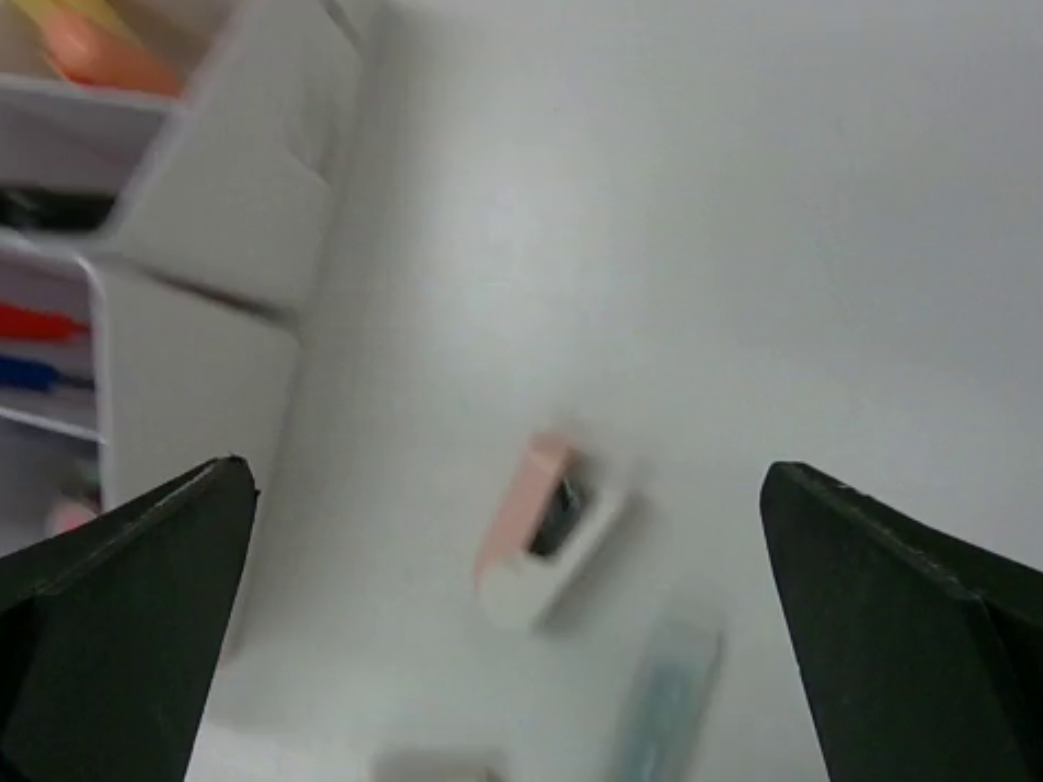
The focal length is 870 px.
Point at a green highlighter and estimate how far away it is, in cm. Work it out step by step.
Position in the image: (648, 758)
Endpoints: (615, 750), (686, 773)
Size in pixels = √((686 - 615)² + (773 - 750)²) = 75 px
Real size ≈ 2.6 cm
Distance from the camera = focal length · real size / size in pixels = 870 · 2.6 / 75 = 30.2 cm
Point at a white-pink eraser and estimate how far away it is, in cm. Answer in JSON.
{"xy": [550, 528], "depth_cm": 30.5}
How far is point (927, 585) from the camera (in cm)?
8.9
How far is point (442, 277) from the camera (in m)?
0.35
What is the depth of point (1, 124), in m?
0.29
